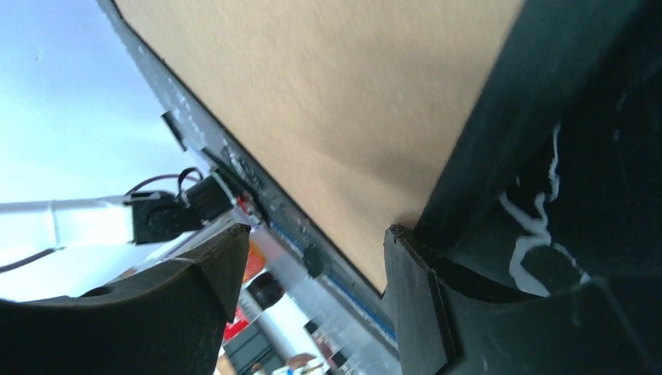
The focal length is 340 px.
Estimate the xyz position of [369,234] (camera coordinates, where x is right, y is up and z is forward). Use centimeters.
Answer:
(2.2, -2.5, 19.3)

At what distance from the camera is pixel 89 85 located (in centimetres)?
60.9

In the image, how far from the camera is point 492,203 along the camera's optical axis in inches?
4.30

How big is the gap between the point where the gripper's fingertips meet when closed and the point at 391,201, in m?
0.04

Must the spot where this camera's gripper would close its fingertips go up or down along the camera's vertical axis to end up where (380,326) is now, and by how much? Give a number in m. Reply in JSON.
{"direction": "down", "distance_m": 0.109}

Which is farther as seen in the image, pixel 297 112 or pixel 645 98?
pixel 297 112

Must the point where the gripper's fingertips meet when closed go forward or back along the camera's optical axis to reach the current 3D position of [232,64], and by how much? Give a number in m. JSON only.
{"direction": "forward", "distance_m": 0.054}

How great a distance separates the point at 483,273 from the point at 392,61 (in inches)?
3.59

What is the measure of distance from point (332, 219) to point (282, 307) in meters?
0.88

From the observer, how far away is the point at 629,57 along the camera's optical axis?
61 millimetres

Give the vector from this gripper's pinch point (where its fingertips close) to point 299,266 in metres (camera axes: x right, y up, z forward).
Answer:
(-0.038, -0.091, 0.337)

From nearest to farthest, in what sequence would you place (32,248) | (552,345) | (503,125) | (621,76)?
(552,345) < (621,76) < (503,125) < (32,248)

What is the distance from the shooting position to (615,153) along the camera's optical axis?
0.238ft

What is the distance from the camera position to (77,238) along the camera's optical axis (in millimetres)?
412

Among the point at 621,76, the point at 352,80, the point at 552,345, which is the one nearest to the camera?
the point at 552,345

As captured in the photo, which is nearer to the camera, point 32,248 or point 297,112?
point 297,112

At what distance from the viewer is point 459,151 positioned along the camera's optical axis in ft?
0.34

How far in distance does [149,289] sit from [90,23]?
699 mm

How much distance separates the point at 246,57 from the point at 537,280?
0.553ft

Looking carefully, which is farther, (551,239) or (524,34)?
(551,239)

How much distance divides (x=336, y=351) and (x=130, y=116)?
0.67 m

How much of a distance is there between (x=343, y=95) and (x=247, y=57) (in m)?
0.08

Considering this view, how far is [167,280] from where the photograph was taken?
0.08 metres

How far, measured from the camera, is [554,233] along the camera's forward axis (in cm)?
9.8

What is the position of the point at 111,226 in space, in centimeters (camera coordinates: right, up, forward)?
(-28.0, -4.6, 42.7)

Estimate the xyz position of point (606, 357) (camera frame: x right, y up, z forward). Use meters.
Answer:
(0.029, -0.018, 0.035)

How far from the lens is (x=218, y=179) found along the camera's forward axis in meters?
0.49
